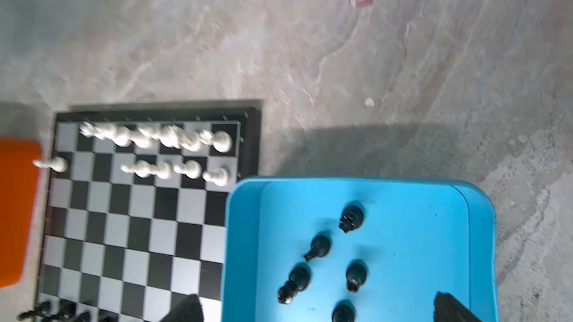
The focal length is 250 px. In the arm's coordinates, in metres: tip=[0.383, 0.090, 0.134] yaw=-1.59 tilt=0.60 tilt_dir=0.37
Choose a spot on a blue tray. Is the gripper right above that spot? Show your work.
Blue tray: pixel (423, 241)
Spot straight below the gripper: (350, 238)
Offset right in the picture ~ 0.060 m
Offset up in the picture ~ 0.000 m
Picture right, in the arm's axes = (cos(yaw), sin(yaw)) = (cos(-1.59), sin(-1.59)) = (-0.019, -1.000)
Picture up, in the arm's axes = (-sin(yaw), cos(yaw)) = (1.000, -0.019)
Move = offset right * picture right + offset up * picture up = 0.060 * (-0.019, -1.000) + 0.000 * (1.000, -0.019) = (-0.001, -0.060) m
New position = tip + move = (0.383, 0.090) + (-0.001, -0.060) = (0.382, 0.030) m
Distance to move = sqrt((-0.001)**2 + (-0.060)**2) = 0.060 m
Lined up (within 0.02 m)? 0.060 >= 0.02, so no
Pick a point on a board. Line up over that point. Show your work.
Board: pixel (134, 241)
Spot straight below the gripper: (350, 238)
Offset right in the picture ~ -0.229 m
Offset up in the picture ~ -0.010 m
Picture right, in the arm's axes = (cos(yaw), sin(yaw)) = (cos(-1.59), sin(-1.59)) = (-0.019, -1.000)
Picture up, in the arm's axes = (-sin(yaw), cos(yaw)) = (1.000, -0.019)
Move = offset right * picture right + offset up * picture up = -0.229 * (-0.019, -1.000) + (-0.010) * (1.000, -0.019) = (-0.006, 0.229) m
New position = tip + move = (0.383, 0.090) + (-0.006, 0.229) = (0.377, 0.319) m
Distance to move = sqrt((-0.006)**2 + 0.229**2) = 0.229 m
Lined up before moving (within 0.02 m)? 0.229 >= 0.02, so no
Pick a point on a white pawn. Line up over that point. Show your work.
White pawn: pixel (58, 163)
Spot straight below the gripper: (350, 238)
Offset right in the picture ~ -0.343 m
Offset up in the picture ~ 0.071 m
Picture right, in the arm's axes = (cos(yaw), sin(yaw)) = (cos(-1.59), sin(-1.59)) = (-0.019, -1.000)
Picture up, in the arm's axes = (-sin(yaw), cos(yaw)) = (1.000, -0.019)
Move = offset right * picture right + offset up * picture up = -0.343 * (-0.019, -1.000) + 0.071 * (1.000, -0.019) = (0.078, 0.342) m
New position = tip + move = (0.383, 0.090) + (0.078, 0.342) = (0.461, 0.432) m
Distance to move = sqrt(0.078**2 + 0.342**2) = 0.351 m
Lined up before moving (within 0.02 m)? 0.351 >= 0.02, so no
